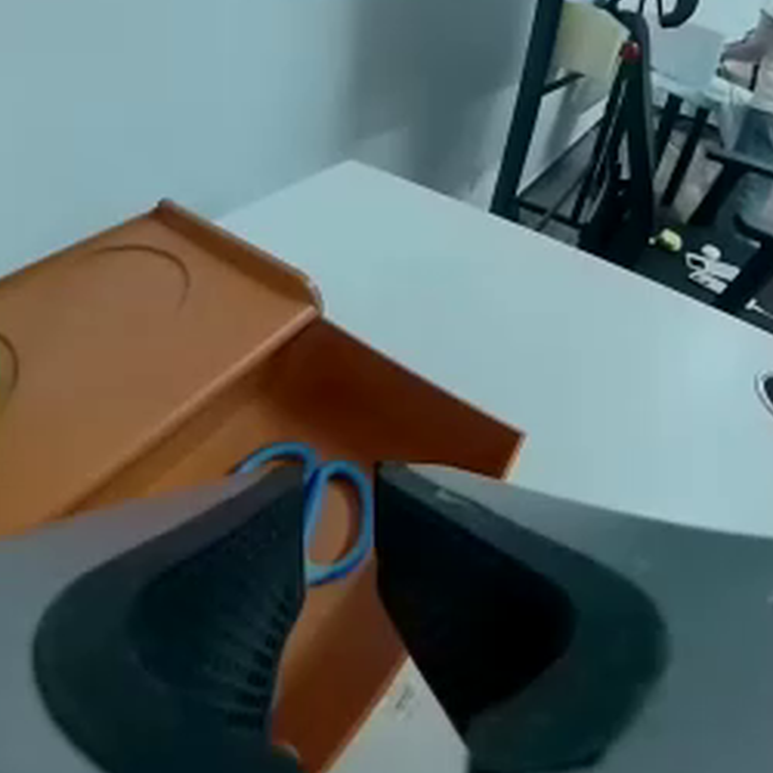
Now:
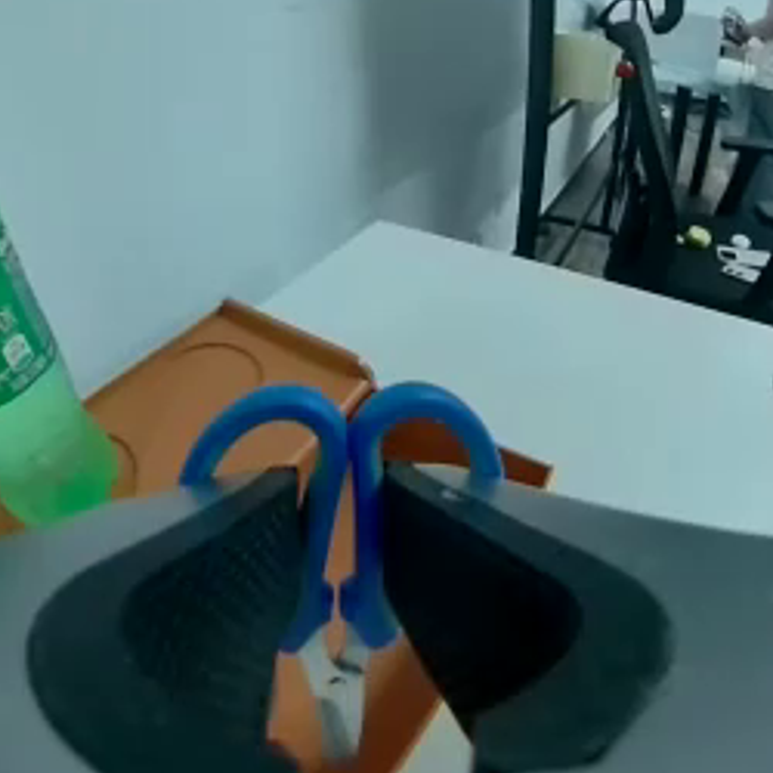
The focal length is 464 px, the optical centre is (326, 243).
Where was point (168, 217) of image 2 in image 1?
[123, 123]
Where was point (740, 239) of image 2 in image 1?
[711, 250]
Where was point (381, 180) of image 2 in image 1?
[360, 127]
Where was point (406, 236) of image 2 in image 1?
[381, 178]
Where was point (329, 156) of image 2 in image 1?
[308, 90]
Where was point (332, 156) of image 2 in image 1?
[311, 91]
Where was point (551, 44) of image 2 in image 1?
[559, 12]
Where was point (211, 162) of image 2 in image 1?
[179, 70]
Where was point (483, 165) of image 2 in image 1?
[465, 136]
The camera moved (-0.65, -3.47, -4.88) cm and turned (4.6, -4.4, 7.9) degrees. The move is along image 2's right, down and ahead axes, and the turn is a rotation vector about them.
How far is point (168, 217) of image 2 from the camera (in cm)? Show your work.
In image 1: (123, 123)
Lens distortion: too large to triangulate
Depth by eye ≈ 58.4 cm
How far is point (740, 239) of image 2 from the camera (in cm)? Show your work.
In image 1: (711, 250)
Lens distortion: too large to triangulate
Depth by eye ≈ 102.5 cm
